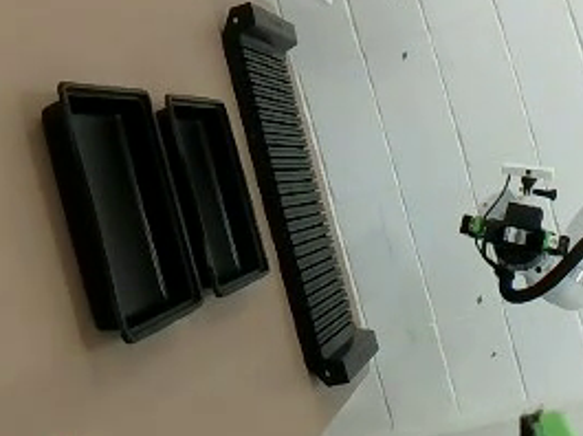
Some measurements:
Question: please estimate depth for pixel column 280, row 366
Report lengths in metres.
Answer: 0.87

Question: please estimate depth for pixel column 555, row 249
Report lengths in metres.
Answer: 1.08

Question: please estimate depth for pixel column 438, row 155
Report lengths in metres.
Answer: 2.11

